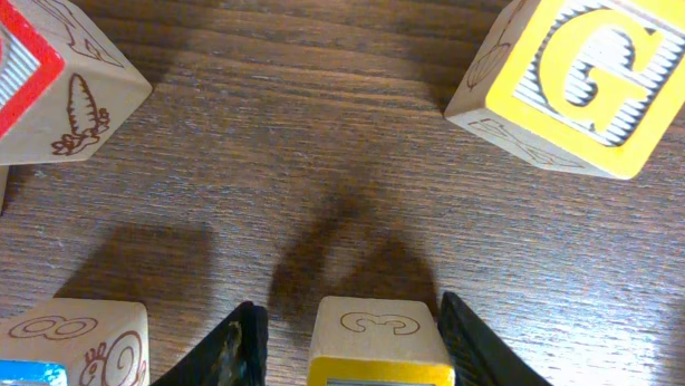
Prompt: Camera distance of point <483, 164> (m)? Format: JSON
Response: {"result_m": 0.097}

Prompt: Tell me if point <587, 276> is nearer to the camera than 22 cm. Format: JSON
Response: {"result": true}

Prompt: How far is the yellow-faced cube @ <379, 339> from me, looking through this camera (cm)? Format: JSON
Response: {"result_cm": 7.9}

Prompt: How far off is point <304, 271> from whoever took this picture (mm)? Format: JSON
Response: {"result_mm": 102}

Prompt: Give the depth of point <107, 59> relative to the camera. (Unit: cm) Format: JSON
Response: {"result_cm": 8.6}

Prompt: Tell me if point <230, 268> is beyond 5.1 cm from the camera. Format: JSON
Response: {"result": true}

